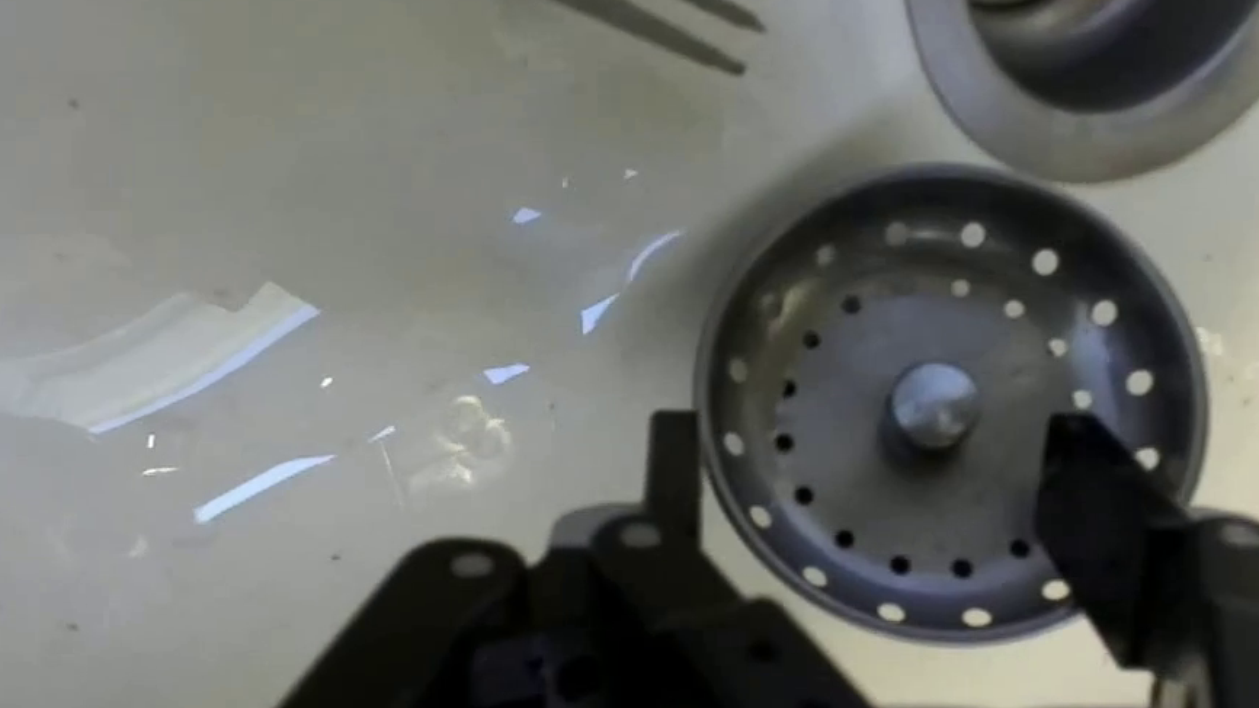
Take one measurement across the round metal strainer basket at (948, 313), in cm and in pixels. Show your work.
Real size ~ 8.4 cm
Edge pixels: (778, 572), (1113, 229)
Size in pixels = sqrt((1113 - 778)**2 + (572 - 229)**2) = 479 px
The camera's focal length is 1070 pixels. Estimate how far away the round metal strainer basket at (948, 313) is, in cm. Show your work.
Depth = focal length * real size / size in pixels = 1070 * 8.4 / 479 = 18.8 cm
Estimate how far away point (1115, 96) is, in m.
0.219
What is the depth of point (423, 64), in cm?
15.7
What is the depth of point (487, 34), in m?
0.159
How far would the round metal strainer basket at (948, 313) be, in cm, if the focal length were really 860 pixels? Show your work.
Depth = focal length * real size / size in pixels = 860 * 8.4 / 479 = 15.1 cm
